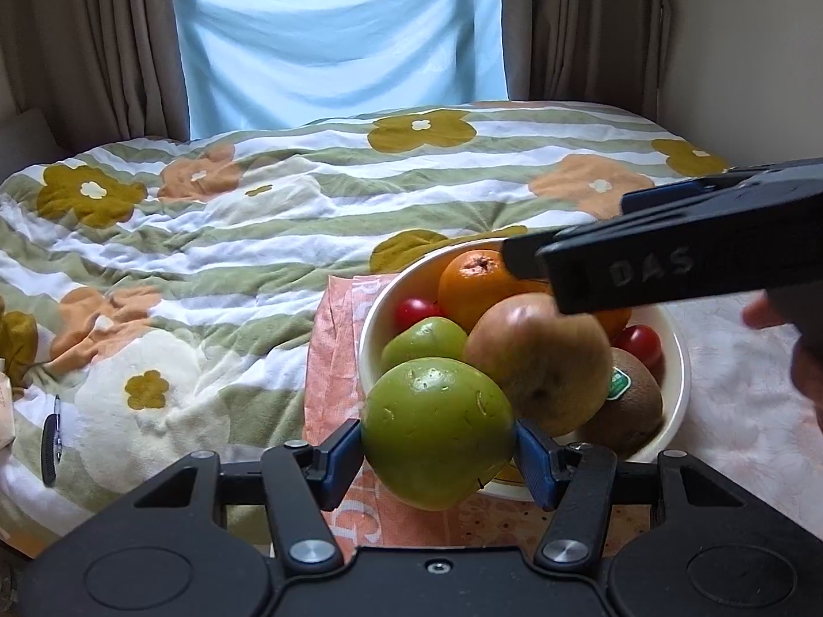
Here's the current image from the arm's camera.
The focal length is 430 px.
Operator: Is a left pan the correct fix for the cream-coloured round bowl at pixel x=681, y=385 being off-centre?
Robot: no
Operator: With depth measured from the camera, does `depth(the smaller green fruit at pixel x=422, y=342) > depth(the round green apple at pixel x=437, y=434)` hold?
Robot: yes
